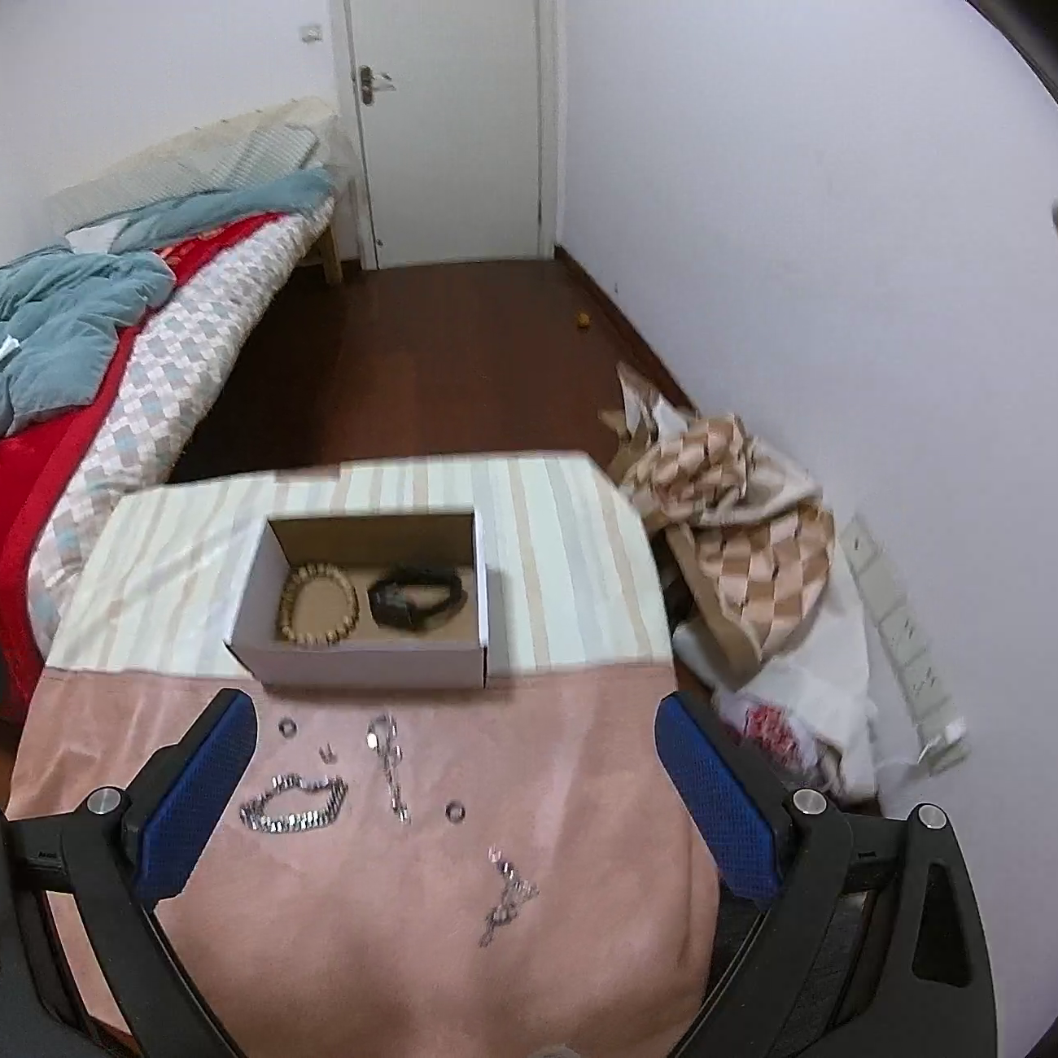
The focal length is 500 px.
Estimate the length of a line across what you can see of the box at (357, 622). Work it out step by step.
Actual size ≈ 13.3 cm
Edge pixels: (357, 515), (358, 688)
Size in pixels = √((358 − 357)² + (688 − 515)²) = 173 px
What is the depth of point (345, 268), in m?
2.065
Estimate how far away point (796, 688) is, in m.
0.576
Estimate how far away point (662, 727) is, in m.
0.102
